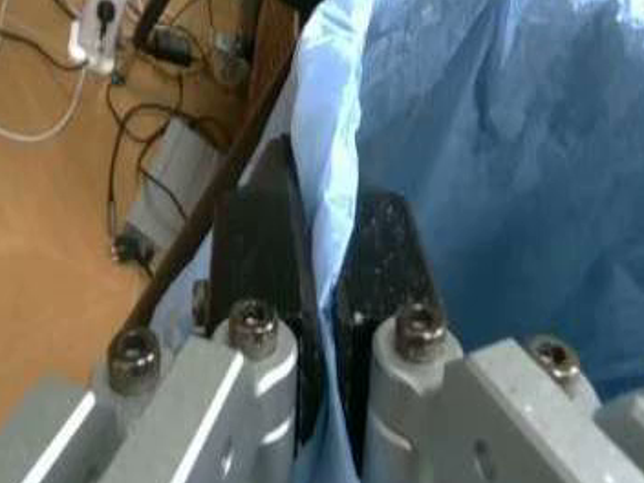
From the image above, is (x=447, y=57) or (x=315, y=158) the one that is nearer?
(x=315, y=158)

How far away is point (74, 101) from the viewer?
109.8 centimetres

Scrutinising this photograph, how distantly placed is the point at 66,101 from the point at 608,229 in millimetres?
1082

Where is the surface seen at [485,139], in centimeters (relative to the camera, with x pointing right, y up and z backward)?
(5.1, 2.4, -19.3)

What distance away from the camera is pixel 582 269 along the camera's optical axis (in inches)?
8.06

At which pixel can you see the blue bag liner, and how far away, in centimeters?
(533, 138), 19.1 centimeters

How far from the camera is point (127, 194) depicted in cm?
107.8

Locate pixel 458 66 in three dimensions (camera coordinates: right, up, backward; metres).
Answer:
(0.041, 0.040, -0.181)

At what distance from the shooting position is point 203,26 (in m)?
1.421

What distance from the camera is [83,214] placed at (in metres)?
1.005

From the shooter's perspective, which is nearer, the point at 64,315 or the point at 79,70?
the point at 64,315

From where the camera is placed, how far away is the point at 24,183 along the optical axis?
962 mm

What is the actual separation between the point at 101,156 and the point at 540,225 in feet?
3.328

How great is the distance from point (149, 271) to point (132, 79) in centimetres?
36.9

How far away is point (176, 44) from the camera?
1.311 m

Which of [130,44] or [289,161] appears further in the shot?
[130,44]

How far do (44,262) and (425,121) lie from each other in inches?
34.80

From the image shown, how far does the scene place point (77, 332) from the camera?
90.8cm
